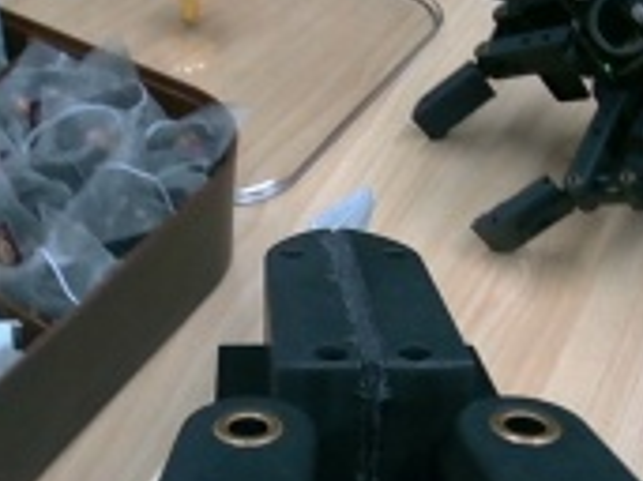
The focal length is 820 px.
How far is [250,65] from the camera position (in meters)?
0.477

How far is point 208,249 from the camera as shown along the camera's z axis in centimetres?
32.4

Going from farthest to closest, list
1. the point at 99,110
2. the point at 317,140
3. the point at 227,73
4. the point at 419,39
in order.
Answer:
the point at 419,39 > the point at 227,73 > the point at 317,140 > the point at 99,110

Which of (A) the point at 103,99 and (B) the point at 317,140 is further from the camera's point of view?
(B) the point at 317,140

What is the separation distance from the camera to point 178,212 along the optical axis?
28.9 centimetres

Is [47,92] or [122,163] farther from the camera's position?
[47,92]

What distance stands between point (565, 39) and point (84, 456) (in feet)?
0.912

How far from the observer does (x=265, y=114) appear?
0.445 m

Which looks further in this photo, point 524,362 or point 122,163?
point 524,362

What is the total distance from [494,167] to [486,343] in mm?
120

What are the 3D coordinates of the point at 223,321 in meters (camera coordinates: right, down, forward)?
(-0.041, 0.034, 0.336)

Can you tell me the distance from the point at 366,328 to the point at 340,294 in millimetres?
13

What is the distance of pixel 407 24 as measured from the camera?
1.725 ft

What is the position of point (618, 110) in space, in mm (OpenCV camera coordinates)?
(124, -54, 357)

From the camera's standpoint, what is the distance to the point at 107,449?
28.7 cm

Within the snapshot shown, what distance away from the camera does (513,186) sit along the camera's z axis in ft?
1.382

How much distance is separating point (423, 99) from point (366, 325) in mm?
344

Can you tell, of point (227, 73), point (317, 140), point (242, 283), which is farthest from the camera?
point (227, 73)

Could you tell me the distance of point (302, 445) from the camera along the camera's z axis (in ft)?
0.247

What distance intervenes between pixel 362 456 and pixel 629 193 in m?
0.284

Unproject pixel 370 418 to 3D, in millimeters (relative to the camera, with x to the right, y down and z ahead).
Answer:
(5, 19, 88)

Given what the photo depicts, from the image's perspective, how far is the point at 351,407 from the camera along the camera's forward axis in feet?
0.287
